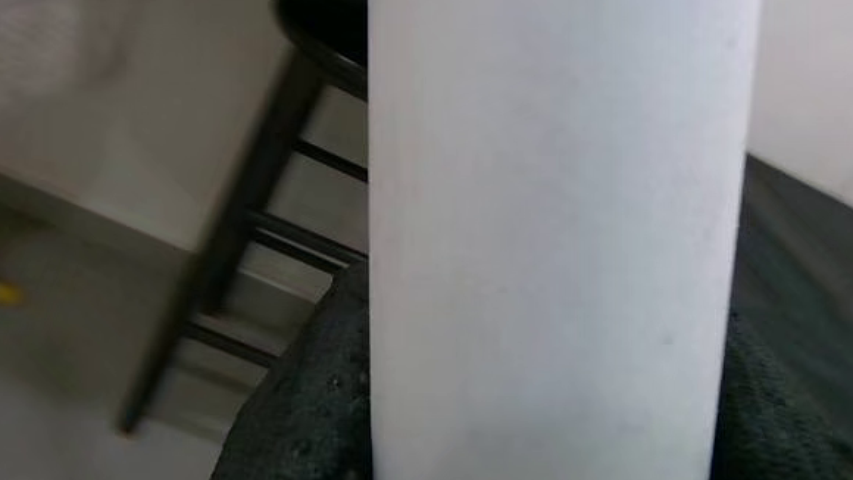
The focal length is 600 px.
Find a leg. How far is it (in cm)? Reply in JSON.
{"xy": [558, 211], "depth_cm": 5.2}
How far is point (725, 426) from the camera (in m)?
0.061
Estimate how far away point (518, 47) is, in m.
0.052
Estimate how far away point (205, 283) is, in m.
0.746
